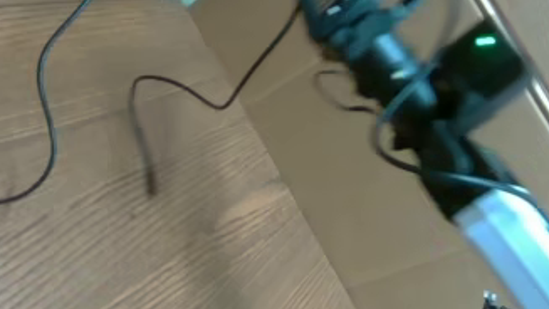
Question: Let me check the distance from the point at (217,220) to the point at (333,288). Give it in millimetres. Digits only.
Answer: 296

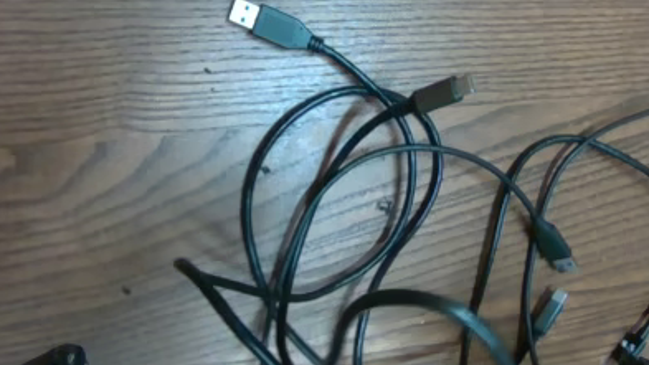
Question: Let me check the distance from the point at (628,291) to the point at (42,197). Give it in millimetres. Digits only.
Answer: 361

